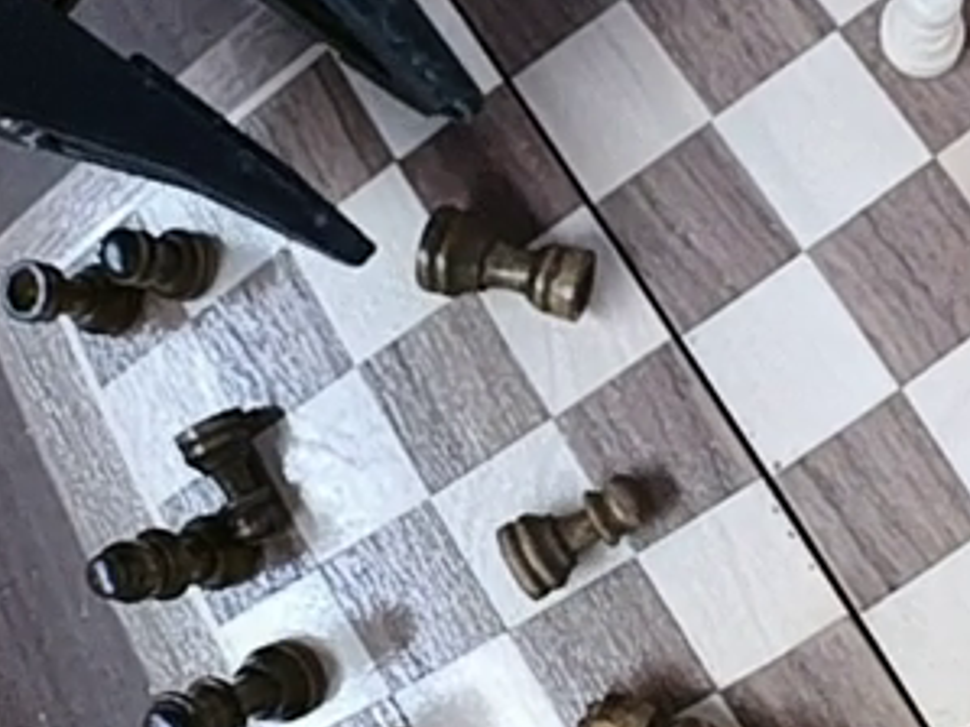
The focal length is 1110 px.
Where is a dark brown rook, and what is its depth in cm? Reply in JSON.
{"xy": [462, 258], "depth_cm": 20.3}
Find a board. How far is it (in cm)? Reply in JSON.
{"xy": [945, 556], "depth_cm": 18.0}
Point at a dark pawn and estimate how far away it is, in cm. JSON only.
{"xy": [280, 679], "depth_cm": 20.4}
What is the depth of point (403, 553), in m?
0.214
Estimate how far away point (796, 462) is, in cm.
19.2
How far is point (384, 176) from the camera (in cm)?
22.6
